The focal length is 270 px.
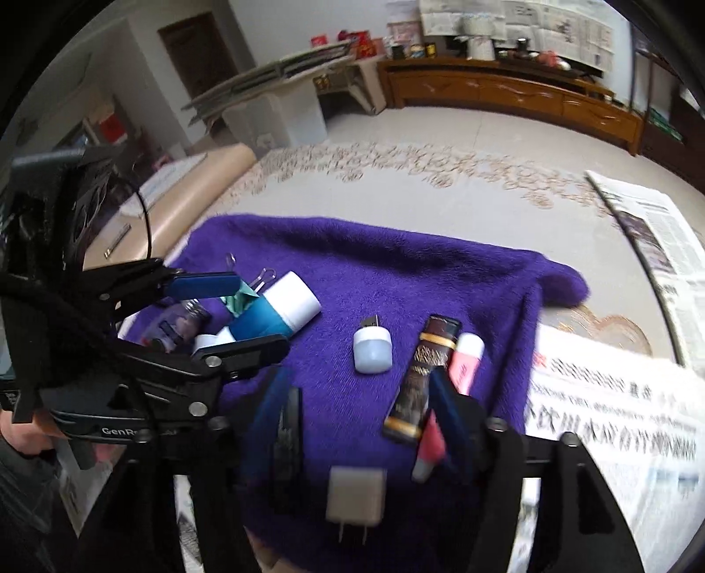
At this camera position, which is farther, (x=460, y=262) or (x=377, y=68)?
(x=377, y=68)

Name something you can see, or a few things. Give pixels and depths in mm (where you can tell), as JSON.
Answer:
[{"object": "dark lighter", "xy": [423, 379]}, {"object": "white plug adapter", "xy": [356, 496], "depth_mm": 105}, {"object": "pink tube", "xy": [466, 359], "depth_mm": 143}, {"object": "USB light", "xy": [372, 351], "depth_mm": 153}]

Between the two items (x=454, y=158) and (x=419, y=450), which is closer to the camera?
(x=419, y=450)

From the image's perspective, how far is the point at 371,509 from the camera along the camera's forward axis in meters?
0.100

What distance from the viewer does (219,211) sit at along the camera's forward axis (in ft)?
1.190

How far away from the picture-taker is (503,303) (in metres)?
0.147

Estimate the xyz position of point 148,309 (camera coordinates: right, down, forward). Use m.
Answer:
(-0.222, 0.008, 0.226)

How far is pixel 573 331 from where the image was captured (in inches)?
5.78

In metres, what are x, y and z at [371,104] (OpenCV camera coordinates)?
(0.096, -1.369, 1.536)

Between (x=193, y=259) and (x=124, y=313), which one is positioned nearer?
(x=124, y=313)

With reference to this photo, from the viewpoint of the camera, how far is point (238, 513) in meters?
0.044

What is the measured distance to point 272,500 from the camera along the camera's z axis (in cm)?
12.3

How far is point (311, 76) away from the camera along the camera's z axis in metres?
1.024

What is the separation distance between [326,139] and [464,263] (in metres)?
1.643

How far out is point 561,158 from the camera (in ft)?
3.022

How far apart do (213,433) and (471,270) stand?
166 mm

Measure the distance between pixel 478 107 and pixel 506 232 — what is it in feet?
5.734

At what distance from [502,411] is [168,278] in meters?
0.211
